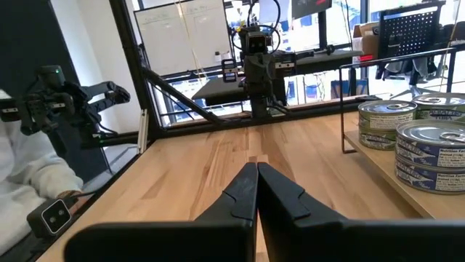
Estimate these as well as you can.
What planar nudge makes the fingers point straight at the blue-labelled tuna tin @ column 437, row 180?
Answer:
Right: 22 centimetres, down: 9 centimetres
The green-labelled tuna tin @ column 383, row 113: how far in front of the fingers, along the direction the hand points?
Answer:
About 27 centimetres
Tell me the sideways offset of the green-labelled tuna tin @ column 383, row 113 relative to the end effector.
Answer:
Right: 22 centimetres
Along the approach direction, how far is the blue-labelled tuna tin @ column 437, row 180 past the fingertips?
Answer:
About 14 centimetres
